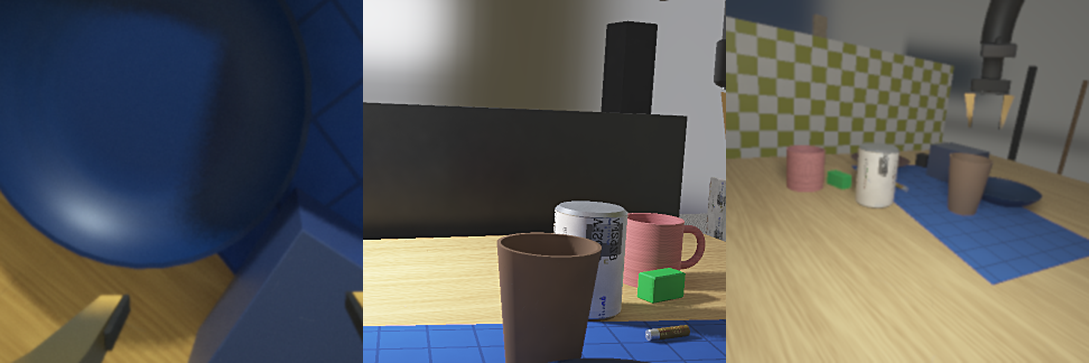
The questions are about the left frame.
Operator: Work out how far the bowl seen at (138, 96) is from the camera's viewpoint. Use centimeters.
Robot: 29.5 centimeters
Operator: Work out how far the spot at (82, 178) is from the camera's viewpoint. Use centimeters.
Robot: 30.4 centimeters
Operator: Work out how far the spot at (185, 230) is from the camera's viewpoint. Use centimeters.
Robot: 29.0 centimeters
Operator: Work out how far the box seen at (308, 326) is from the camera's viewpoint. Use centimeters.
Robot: 21.8 centimeters
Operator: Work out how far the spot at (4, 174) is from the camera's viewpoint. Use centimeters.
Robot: 29.0 centimeters
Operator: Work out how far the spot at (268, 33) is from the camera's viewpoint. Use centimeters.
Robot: 26.3 centimeters
